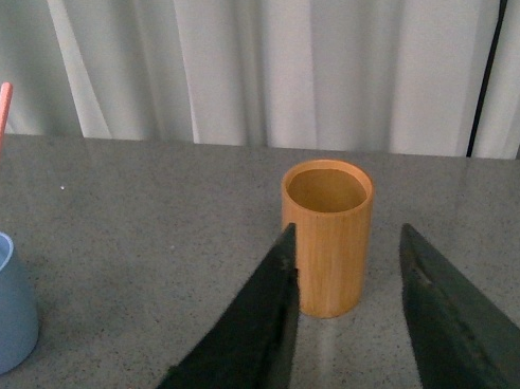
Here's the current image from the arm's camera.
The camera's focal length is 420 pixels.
How far should the hand move laterally to line up with the blue cup?
[A] right 25.0 centimeters
[B] left 25.0 centimeters
B
Is the blue cup still farther away than 30 centimeters along the line the tool tip is pointing?
[A] Yes
[B] No
B
